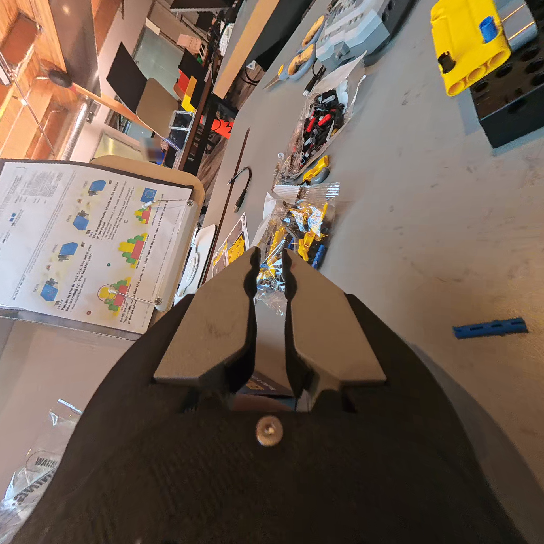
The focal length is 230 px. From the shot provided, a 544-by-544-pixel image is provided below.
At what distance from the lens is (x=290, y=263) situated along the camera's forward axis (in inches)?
4.55

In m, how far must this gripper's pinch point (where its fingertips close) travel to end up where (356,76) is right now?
0.196

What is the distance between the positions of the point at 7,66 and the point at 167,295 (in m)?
5.635

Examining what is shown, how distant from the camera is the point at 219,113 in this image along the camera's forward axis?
3.018 metres

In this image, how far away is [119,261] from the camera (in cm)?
41.1

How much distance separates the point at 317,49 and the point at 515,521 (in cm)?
39.1

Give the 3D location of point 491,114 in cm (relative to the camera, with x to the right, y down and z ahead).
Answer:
(10.0, -7.2, 10.4)

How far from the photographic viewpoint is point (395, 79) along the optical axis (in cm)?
19.3

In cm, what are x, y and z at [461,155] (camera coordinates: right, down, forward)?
(11.0, -6.8, 13.3)

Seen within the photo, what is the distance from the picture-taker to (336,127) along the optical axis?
23.5 cm

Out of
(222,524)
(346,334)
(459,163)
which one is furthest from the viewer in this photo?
(459,163)

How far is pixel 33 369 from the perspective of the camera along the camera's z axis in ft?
1.050

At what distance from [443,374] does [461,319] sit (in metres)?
0.028

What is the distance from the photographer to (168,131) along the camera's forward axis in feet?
5.622

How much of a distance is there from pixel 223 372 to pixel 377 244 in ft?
0.456

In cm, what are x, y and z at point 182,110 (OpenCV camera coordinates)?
(-70.6, -126.7, 179.2)

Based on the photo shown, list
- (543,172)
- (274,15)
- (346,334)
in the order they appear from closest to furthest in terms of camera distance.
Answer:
(346,334)
(543,172)
(274,15)

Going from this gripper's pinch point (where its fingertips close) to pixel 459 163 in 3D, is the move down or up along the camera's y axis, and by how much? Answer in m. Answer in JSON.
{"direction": "up", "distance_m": 0.048}

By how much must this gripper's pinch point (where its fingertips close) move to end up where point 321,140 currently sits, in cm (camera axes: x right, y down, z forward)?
(5.3, -12.5, 9.1)

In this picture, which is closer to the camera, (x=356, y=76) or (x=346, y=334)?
(x=346, y=334)

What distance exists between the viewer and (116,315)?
390mm

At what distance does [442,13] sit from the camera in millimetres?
133

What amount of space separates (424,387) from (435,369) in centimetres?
6.7

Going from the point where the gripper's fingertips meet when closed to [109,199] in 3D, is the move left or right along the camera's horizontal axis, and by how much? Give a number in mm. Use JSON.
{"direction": "left", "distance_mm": 310}

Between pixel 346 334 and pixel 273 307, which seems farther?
pixel 273 307

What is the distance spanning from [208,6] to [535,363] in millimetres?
940

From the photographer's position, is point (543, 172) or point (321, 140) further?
point (321, 140)
